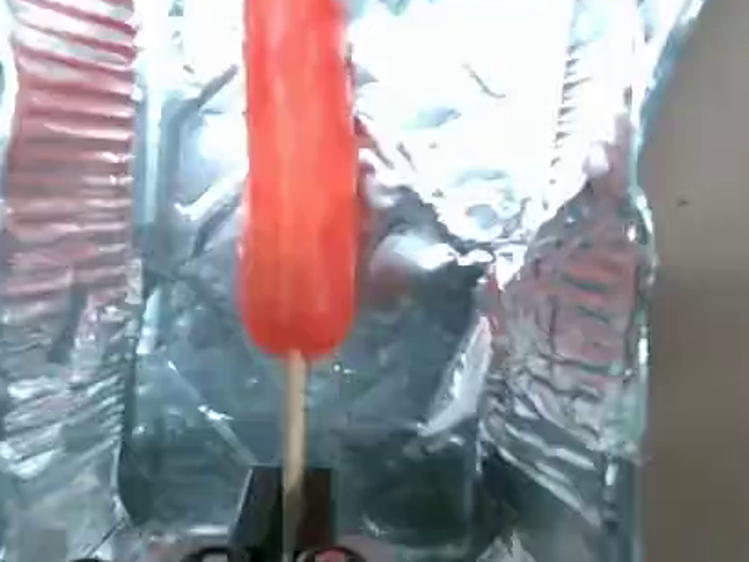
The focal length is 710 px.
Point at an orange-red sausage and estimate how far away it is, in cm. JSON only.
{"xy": [297, 147], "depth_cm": 15.6}
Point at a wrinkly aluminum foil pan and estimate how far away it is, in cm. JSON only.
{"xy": [57, 286], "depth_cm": 16.4}
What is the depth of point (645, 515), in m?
0.20
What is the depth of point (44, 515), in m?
0.16
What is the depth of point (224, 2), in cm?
17.9
